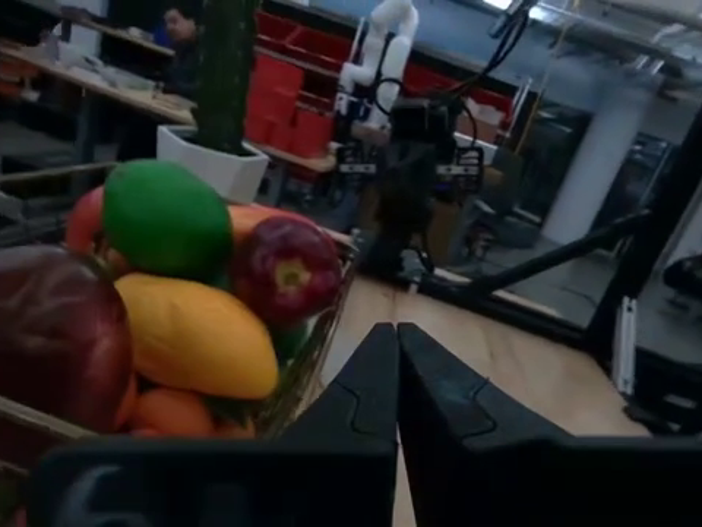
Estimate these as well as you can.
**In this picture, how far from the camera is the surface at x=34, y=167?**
Approximately 272 centimetres

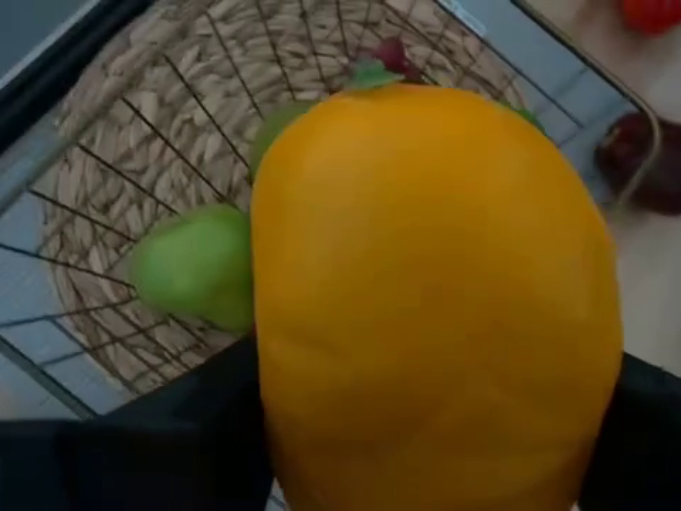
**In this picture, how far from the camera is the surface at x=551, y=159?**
Approximately 7 centimetres

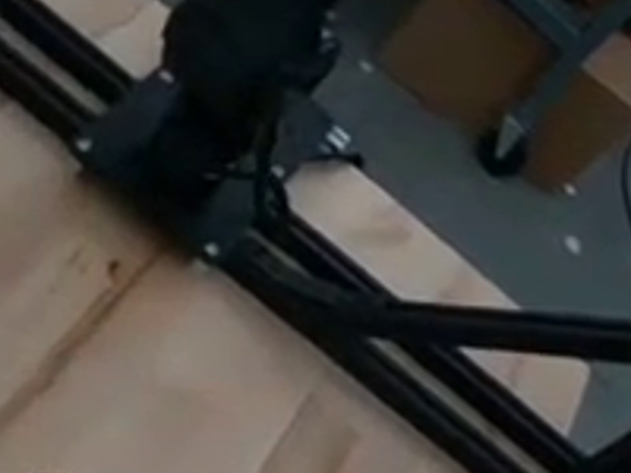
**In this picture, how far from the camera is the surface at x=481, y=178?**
Approximately 255 centimetres

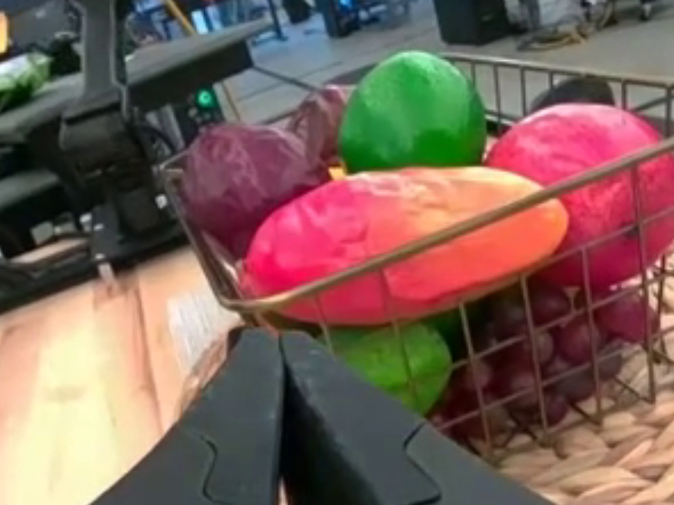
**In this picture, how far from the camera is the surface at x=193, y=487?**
Approximately 6 centimetres

